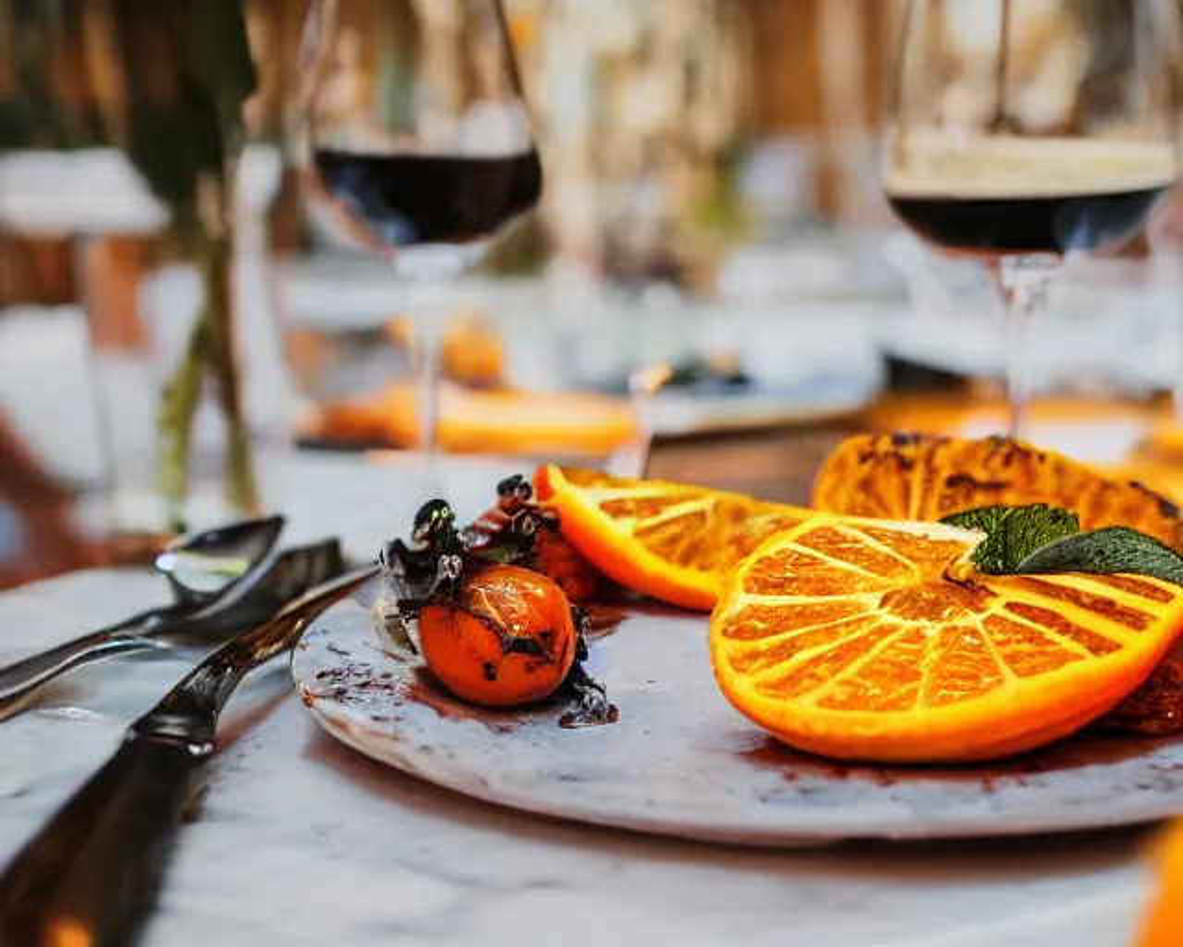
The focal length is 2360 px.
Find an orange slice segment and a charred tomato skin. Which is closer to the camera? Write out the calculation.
Orange slice segment: pixel (660, 531), depth ≈ 52.2 cm
Charred tomato skin: pixel (500, 637), depth ≈ 45.1 cm
Compare the depths: 45.1 < 52.2
Answer: charred tomato skin
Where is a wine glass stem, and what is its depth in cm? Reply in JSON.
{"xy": [429, 341], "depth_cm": 66.4}
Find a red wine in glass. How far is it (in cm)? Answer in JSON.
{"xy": [431, 193], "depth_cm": 67.0}
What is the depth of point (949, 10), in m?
0.643
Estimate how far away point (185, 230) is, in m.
0.678
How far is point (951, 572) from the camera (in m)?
0.452
